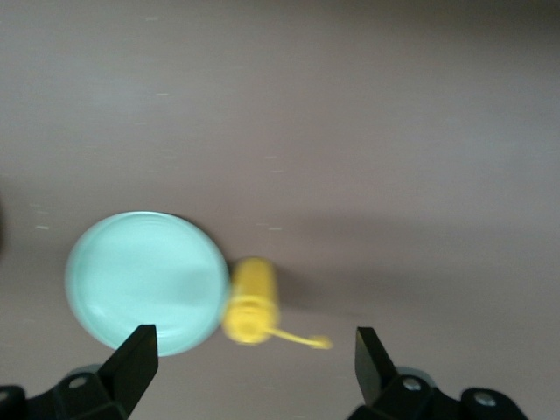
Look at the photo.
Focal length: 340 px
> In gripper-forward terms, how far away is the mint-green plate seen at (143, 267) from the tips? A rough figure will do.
29 centimeters.
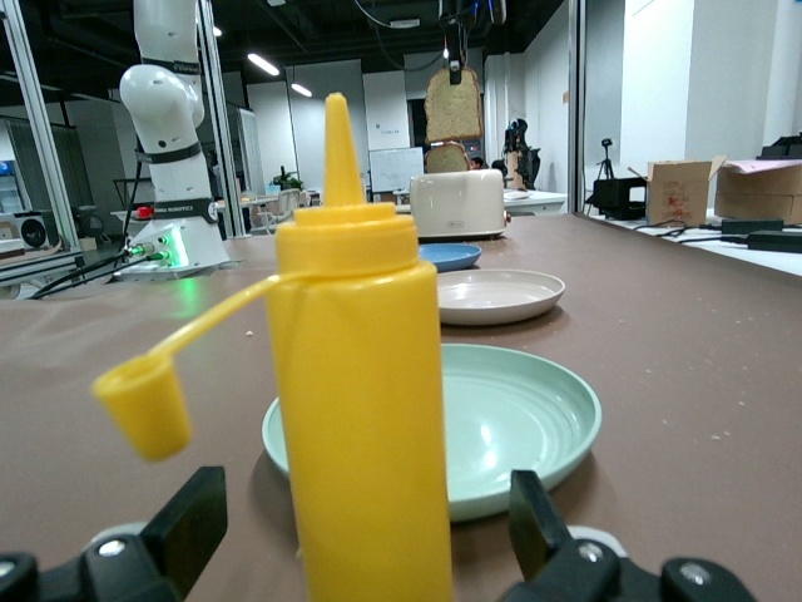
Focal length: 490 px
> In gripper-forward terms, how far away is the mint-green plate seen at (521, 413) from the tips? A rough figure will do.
15 centimeters.
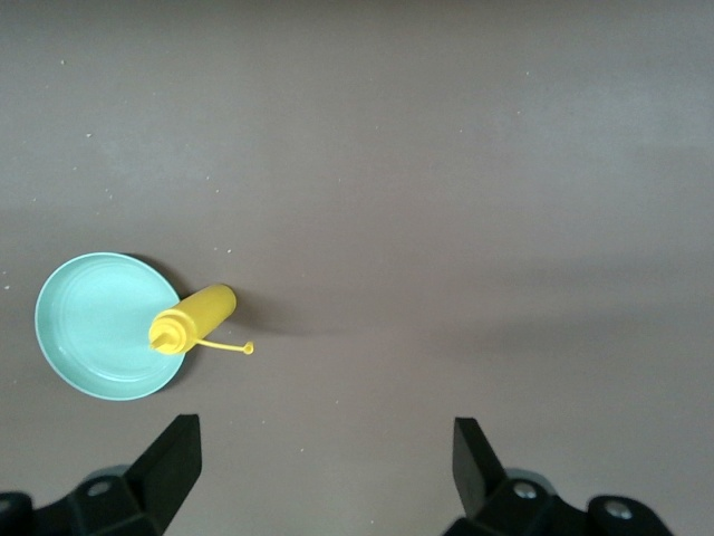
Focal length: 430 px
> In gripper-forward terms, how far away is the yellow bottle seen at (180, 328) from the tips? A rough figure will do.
26 centimeters.
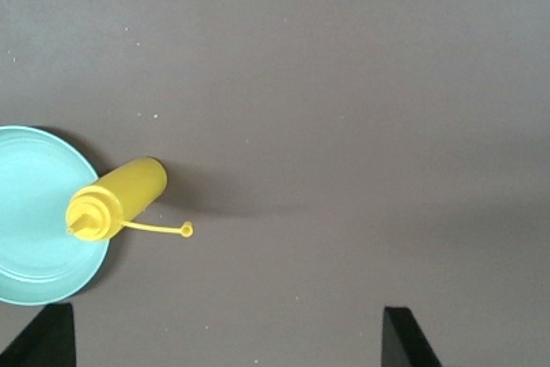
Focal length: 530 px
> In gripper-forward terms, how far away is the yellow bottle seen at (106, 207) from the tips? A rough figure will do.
26 centimeters.
